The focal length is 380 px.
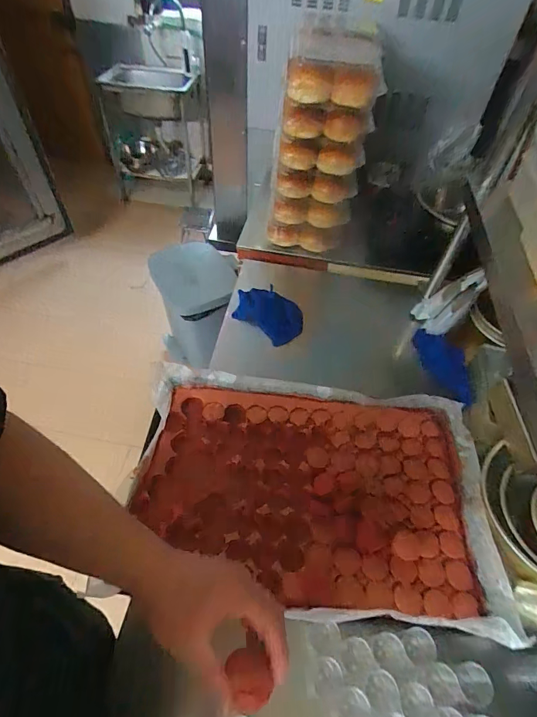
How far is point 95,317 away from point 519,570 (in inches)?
78.12

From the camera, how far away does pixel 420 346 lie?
0.976 metres

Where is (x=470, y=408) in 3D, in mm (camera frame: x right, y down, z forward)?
(419, 103, 795)

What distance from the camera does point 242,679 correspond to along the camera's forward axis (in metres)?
0.316

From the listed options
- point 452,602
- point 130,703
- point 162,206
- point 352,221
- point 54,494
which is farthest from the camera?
point 162,206

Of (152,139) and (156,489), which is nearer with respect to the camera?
(156,489)

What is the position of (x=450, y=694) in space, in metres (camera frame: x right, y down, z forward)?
(0.254, 0.468, 0.535)

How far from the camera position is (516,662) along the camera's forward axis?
57.6cm

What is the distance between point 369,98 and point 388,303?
19.94 inches

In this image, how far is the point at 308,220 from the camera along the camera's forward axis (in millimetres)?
1042

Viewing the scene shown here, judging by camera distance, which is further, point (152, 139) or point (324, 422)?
point (152, 139)

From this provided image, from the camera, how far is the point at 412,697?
52.6 cm

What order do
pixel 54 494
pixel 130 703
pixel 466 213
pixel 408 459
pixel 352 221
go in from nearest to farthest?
pixel 54 494, pixel 130 703, pixel 408 459, pixel 466 213, pixel 352 221

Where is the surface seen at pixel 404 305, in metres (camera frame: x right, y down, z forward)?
(0.384, -0.150, 1.086)

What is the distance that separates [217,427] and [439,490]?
16.79 inches

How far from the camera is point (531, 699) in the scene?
55.7 cm

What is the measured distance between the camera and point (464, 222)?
0.893 m

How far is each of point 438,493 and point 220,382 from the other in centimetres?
46.1

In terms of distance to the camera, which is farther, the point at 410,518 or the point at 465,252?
the point at 465,252

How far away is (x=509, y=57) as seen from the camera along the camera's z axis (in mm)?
1133

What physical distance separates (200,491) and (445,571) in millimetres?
423

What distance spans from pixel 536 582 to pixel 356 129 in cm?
95.9

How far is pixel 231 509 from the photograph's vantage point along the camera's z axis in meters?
0.662
